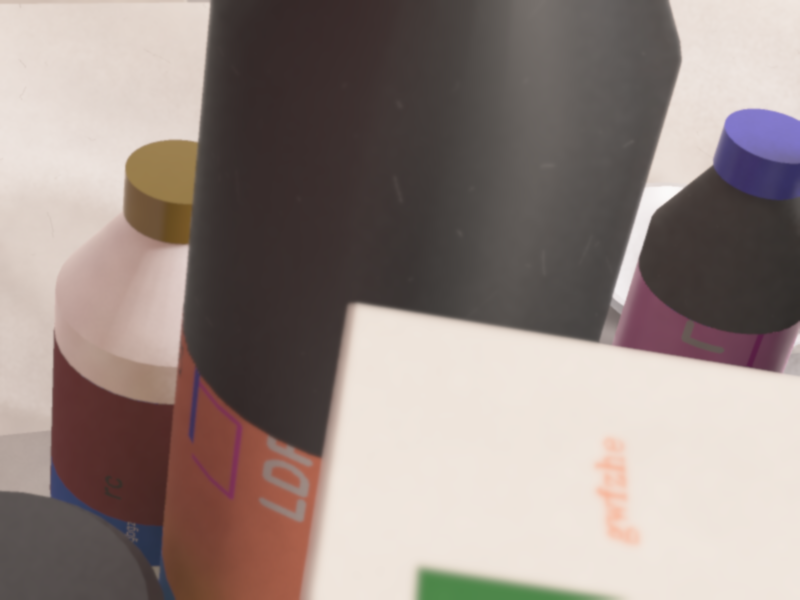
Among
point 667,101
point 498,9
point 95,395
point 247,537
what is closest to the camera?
point 498,9

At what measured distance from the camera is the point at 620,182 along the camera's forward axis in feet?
0.935

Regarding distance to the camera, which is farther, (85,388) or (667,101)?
(85,388)

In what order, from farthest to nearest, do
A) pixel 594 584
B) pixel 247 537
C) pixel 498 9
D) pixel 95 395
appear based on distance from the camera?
pixel 95 395 > pixel 247 537 > pixel 498 9 > pixel 594 584

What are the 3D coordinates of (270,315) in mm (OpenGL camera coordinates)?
(-24, -3, -296)

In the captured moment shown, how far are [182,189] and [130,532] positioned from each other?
0.107 m

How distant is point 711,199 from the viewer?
0.483m

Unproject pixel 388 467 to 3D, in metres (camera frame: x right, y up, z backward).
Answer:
(-0.001, -0.016, -0.157)

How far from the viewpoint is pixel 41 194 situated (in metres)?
0.627

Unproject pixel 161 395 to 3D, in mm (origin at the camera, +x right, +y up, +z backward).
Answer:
(-63, -25, -425)

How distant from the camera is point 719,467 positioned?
0.165m

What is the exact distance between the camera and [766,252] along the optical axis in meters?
0.478

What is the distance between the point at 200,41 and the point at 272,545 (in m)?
0.450

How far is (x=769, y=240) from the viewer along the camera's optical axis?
0.478 meters

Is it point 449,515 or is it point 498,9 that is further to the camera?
point 498,9

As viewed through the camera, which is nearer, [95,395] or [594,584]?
[594,584]

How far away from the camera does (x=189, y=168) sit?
0.420 metres

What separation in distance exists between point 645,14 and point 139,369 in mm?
193

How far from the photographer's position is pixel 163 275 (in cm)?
41.8

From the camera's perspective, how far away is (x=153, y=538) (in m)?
0.458

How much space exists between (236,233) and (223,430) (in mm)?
47

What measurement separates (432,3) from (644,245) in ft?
0.848

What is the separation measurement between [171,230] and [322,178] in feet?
0.481
